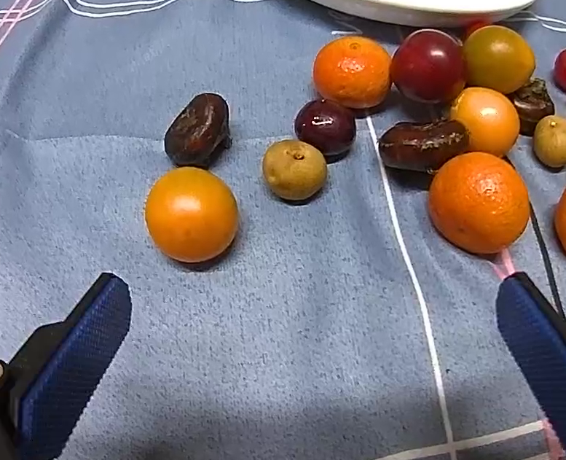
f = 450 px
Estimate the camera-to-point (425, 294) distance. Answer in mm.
approximately 174 mm
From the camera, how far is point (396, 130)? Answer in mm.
approximately 191 mm
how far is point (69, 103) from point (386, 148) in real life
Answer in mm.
approximately 181 mm
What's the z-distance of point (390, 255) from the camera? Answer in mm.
approximately 185 mm
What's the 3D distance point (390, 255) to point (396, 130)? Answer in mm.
approximately 56 mm
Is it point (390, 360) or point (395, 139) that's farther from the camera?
point (395, 139)
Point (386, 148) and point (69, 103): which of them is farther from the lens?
point (69, 103)
